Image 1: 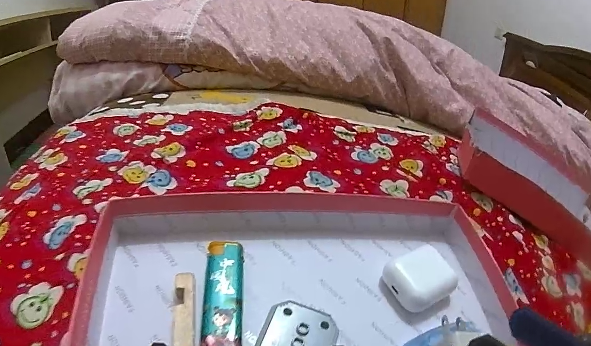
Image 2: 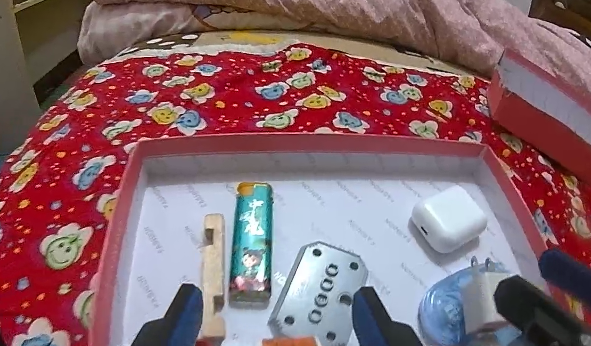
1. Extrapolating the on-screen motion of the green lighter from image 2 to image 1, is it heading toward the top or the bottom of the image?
the bottom
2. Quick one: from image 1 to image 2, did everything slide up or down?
up
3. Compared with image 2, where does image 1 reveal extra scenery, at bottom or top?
top
